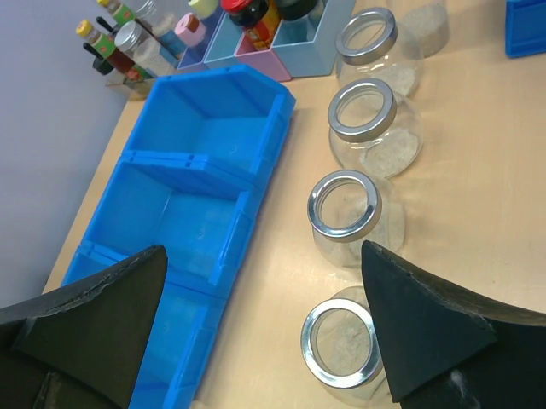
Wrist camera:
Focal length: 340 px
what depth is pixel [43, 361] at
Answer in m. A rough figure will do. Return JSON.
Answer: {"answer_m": 0.07}
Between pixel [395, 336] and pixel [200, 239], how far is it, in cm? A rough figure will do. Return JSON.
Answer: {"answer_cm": 45}
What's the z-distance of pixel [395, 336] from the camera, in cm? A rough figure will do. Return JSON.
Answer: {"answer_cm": 11}
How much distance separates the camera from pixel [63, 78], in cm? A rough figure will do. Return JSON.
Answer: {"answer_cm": 77}
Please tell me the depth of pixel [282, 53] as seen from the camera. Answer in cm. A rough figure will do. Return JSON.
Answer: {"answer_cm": 51}
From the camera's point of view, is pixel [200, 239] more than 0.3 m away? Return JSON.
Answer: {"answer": true}
